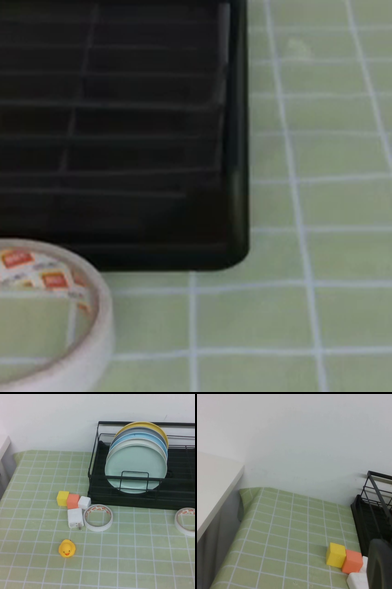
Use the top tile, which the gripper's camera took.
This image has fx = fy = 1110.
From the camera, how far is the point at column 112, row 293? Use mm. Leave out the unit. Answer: 427
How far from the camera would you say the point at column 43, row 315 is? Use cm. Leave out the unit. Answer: 41.9
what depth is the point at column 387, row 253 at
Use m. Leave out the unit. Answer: 0.446
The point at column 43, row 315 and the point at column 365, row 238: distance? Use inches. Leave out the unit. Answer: 5.3
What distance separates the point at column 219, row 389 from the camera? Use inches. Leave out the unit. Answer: 15.0
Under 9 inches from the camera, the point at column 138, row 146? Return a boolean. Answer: false
